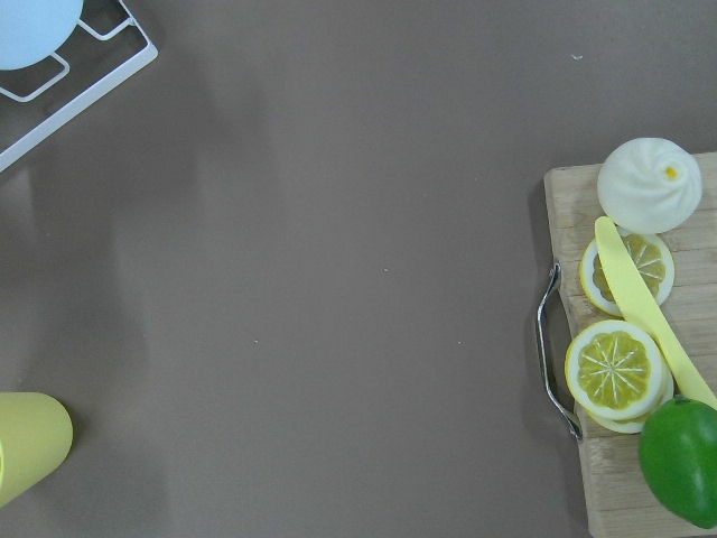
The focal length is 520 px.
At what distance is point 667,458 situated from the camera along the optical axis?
0.933 feet

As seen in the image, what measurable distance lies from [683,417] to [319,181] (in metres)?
0.26

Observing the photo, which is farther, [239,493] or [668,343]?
[239,493]

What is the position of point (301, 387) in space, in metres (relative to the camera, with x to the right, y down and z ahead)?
(-0.039, 0.078, 0.352)

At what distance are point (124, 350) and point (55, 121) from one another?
0.565ft

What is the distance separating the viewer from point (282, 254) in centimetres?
36.1

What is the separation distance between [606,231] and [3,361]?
41.7 cm

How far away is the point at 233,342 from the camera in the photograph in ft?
1.17

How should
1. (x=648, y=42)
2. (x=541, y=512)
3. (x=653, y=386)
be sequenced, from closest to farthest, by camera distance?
(x=653, y=386)
(x=541, y=512)
(x=648, y=42)

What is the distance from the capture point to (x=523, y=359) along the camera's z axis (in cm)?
34.7

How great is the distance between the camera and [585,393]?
312mm

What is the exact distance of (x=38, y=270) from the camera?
1.211 feet

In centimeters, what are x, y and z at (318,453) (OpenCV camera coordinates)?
(-2.7, 12.1, 34.8)

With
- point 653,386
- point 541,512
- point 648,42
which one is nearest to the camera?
point 653,386

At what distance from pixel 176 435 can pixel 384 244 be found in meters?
0.19

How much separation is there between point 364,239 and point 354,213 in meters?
0.02

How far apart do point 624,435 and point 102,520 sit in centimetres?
34.6

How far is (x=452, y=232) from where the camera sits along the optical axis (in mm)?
357

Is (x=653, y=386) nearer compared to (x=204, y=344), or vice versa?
(x=653, y=386)

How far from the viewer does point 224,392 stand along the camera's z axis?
35.5 centimetres

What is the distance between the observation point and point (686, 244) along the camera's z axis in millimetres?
334

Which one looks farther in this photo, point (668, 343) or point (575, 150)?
point (575, 150)

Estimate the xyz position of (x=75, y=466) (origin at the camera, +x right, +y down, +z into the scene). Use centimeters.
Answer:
(-19.4, 13.3, 35.5)
